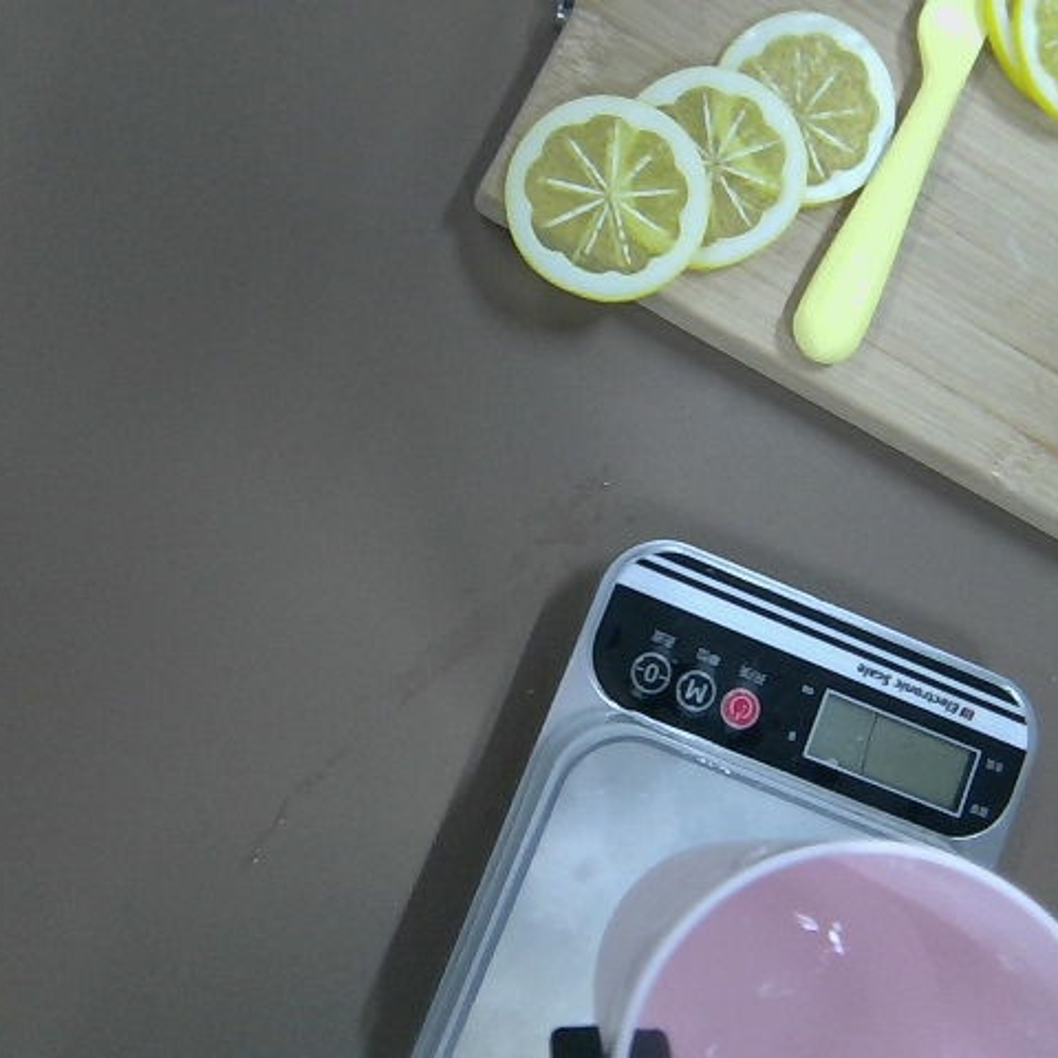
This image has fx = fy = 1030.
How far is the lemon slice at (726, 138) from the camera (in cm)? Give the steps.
True size: about 5.4 cm
Edge pixels: (705, 67), (760, 248)
Size in pixels = sqrt((760 - 705)^2 + (248 - 67)^2) = 189 px
Depth = focal length * true size / size in pixels = 1030 * 5.4 / 189 = 29.4 cm
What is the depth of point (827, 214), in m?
0.310
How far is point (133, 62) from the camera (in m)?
0.292
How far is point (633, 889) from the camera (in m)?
0.268
